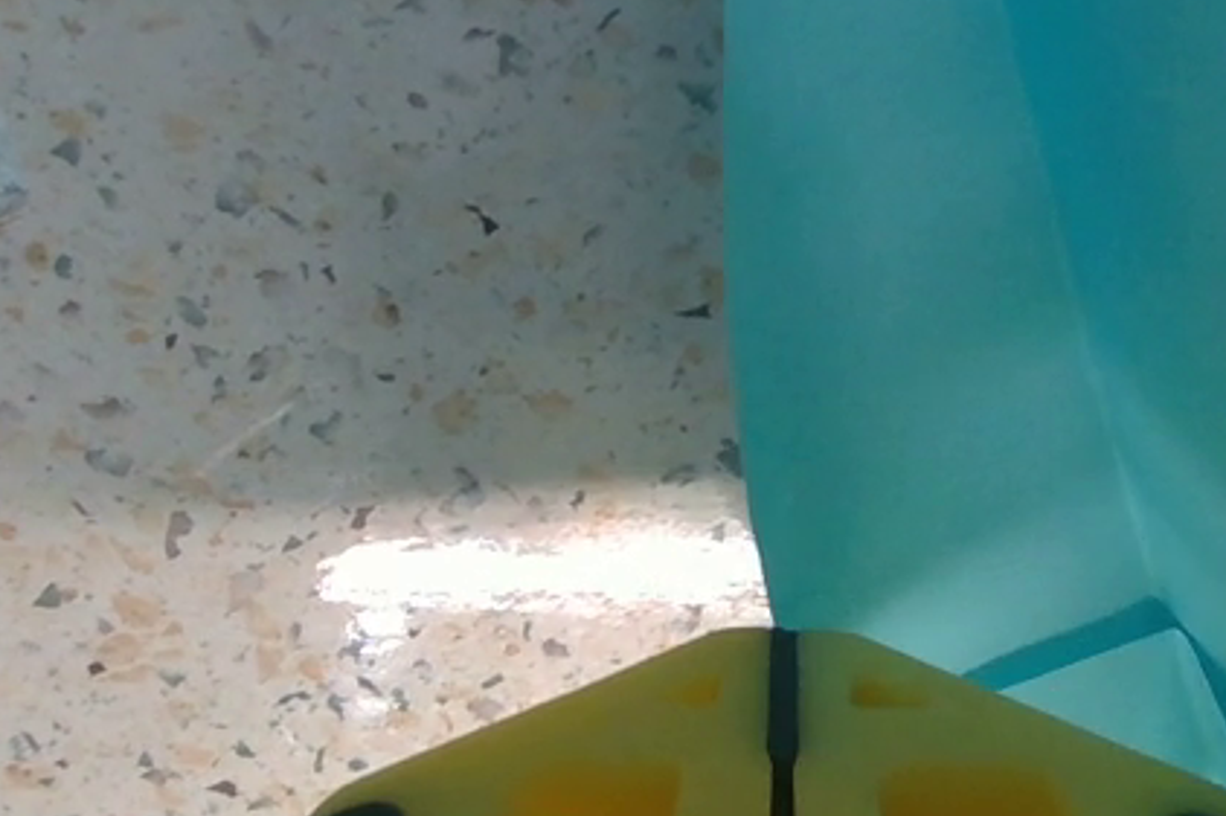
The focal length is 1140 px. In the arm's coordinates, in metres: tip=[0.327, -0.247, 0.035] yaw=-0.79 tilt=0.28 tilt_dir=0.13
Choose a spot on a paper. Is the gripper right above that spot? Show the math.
Paper: pixel (1212, 13)
Going straight down, the gripper lands at: (750, 558)
Error right in the picture ≈ 0.039 m
Error up in the picture ≈ 0.053 m
Picture right, in the arm's axes = (cos(yaw), sin(yaw)) = (cos(-0.79), sin(-0.79)) = (0.704, -0.710)
Picture up, in the arm's axes = (-sin(yaw), cos(yaw)) = (0.710, 0.704)
Move = error right × picture right + error up × picture up = 0.039 × (0.704, -0.710) + 0.053 × (0.710, 0.704) = (0.065, 0.010) m
New position = tip + move = (0.327, -0.247) + (0.065, 0.010) = (0.392, -0.237) m
Length of the move = √(0.065² + 0.010²) = 0.066 m
Lined up (within 0.02 m)? 0.066 ≥ 0.02, so no
